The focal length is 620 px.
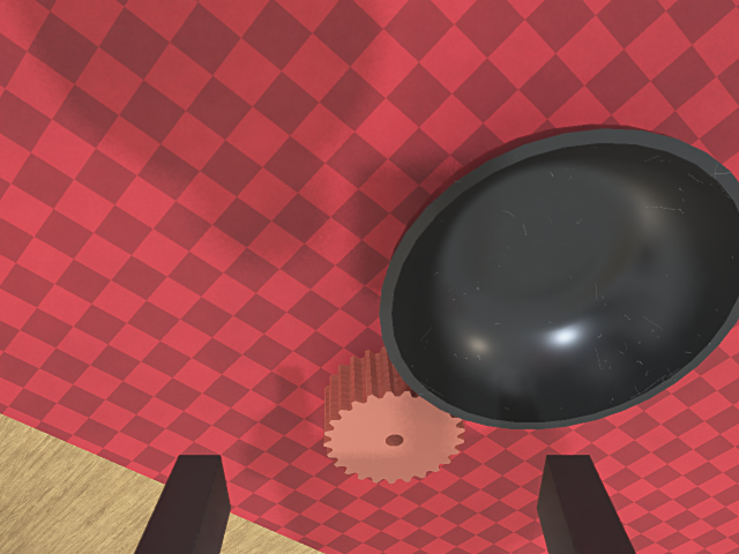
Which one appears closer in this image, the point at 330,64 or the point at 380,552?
the point at 330,64

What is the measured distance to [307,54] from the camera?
140 millimetres

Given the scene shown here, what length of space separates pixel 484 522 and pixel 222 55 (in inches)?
8.07

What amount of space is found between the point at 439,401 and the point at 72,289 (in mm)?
107

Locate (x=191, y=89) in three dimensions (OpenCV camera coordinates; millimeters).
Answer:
(-41, -43, 144)

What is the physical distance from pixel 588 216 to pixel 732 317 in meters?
0.04

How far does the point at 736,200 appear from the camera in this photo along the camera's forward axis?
134 mm

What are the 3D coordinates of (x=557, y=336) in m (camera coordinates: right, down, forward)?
(0.056, 0.018, 0.184)

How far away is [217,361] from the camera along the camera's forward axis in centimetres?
19.5

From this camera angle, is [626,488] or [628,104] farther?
[626,488]

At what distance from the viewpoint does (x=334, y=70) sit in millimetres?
143

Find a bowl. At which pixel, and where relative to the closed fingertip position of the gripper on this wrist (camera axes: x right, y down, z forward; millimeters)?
[565,277], offset (53, -38, 63)

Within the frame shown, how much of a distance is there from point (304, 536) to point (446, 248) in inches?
5.93

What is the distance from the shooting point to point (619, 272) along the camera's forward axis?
175 millimetres

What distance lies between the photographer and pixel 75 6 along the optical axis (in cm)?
13.2

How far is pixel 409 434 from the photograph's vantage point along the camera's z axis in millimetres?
191

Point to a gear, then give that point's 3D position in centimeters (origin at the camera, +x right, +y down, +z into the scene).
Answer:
(385, 423), at (0.5, 4.4, 18.7)

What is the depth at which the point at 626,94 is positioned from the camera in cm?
14.9

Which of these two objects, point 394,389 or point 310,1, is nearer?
point 310,1
